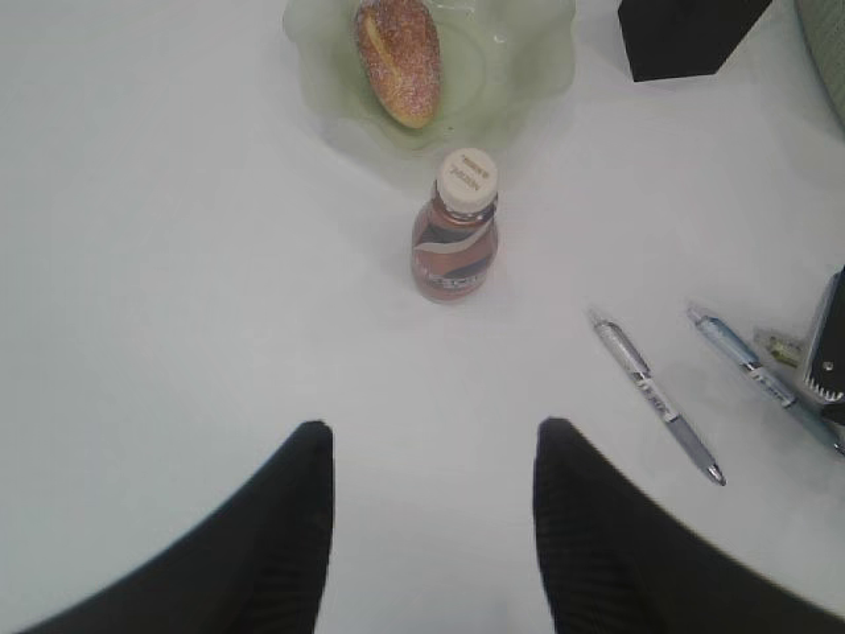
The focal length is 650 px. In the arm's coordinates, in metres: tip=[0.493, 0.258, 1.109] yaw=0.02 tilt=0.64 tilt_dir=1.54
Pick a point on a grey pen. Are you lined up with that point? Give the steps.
Grey pen: pixel (656, 398)
Spot straight below the gripper: (406, 473)
Gap right in the image ≈ 0.180 m
Gap up in the image ≈ 0.055 m
Image right, in the arm's axes = (cos(yaw), sin(yaw)) = (cos(0.02), sin(0.02)) = (1.000, 0.020)
Image up, in the arm's axes = (-sin(yaw), cos(yaw)) = (-0.020, 1.000)
Move = gap right * image right + gap up * image up = 0.180 * (1.000, 0.020) + 0.055 * (-0.020, 1.000) = (0.179, 0.059) m
New position = tip + move = (0.493, 0.258) + (0.179, 0.059) = (0.672, 0.317) m
Distance to move = sqrt(0.179^2 + 0.059^2) = 0.188 m
Lined up (within 0.02 m)? 0.188 >= 0.02, so no
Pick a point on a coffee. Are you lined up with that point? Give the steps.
Coffee: pixel (458, 231)
Spot straight below the gripper: (406, 473)
Gap right in the image ≈ 0.026 m
Gap up in the image ≈ 0.134 m
Image right, in the arm's axes = (cos(yaw), sin(yaw)) = (cos(0.02), sin(0.02)) = (1.000, 0.020)
Image up, in the arm's axes = (-sin(yaw), cos(yaw)) = (-0.020, 1.000)
Move = gap right * image right + gap up * image up = 0.026 * (1.000, 0.020) + 0.134 * (-0.020, 1.000) = (0.023, 0.135) m
New position = tip + move = (0.493, 0.258) + (0.023, 0.135) = (0.516, 0.393) m
Distance to move = sqrt(0.023^2 + 0.135^2) = 0.137 m
Lined up (within 0.02 m)? 0.137 >= 0.02, so no
